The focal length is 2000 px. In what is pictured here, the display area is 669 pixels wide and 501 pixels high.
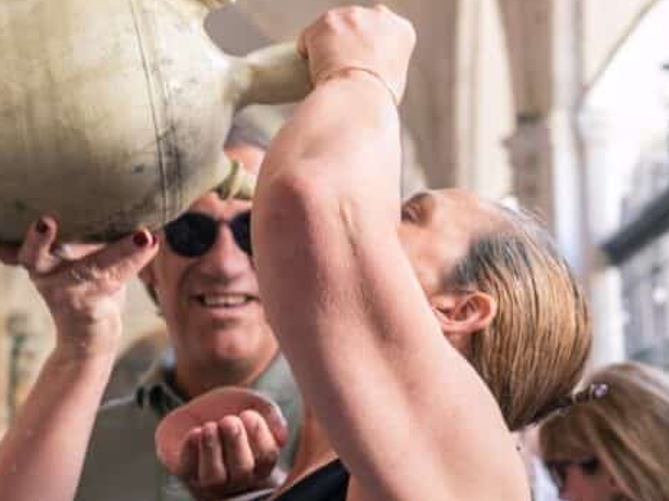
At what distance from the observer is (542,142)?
1335cm

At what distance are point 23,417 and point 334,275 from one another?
46 cm

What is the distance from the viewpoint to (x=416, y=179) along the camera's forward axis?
20774 mm

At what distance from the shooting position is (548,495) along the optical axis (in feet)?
14.2

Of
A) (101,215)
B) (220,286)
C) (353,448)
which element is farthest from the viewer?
(220,286)

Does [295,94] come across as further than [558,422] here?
No

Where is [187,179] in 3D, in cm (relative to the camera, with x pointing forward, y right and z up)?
(166, -12, 6)

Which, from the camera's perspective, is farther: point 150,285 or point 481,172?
point 481,172

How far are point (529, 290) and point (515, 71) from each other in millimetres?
12271

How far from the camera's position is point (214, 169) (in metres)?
1.71

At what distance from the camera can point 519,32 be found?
13.6 metres

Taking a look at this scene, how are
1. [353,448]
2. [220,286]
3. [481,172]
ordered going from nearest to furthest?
[353,448]
[220,286]
[481,172]

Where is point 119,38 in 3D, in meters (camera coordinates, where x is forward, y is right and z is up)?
(1.62, -0.17, 0.17)

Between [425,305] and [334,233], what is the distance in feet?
0.30

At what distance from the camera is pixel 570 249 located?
43.6 ft

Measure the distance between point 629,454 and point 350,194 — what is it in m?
1.45

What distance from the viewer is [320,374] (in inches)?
55.6

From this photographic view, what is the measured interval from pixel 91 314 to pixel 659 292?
10.6 m

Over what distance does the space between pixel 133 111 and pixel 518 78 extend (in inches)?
484

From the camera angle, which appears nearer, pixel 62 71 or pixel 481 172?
pixel 62 71

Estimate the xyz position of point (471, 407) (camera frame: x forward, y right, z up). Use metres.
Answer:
(1.42, 0.10, -0.11)

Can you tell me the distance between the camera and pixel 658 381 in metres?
2.89

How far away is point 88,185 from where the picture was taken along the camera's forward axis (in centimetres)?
161
